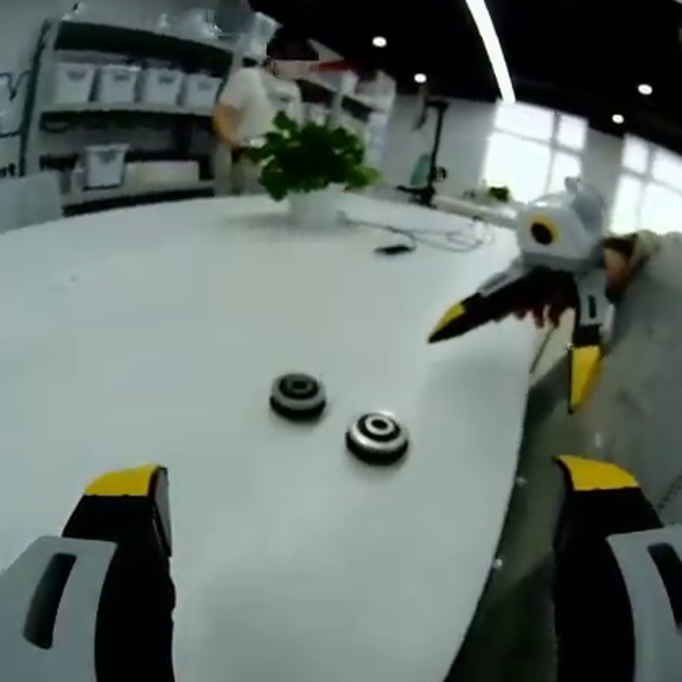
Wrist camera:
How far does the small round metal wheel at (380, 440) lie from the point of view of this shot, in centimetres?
I'd say 22 cm.
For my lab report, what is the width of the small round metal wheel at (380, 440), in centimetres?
Roughly 4 cm.
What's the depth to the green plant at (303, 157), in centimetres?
About 81 cm from the camera.
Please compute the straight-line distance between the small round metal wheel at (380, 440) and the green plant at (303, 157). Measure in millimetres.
Close to 762 mm.
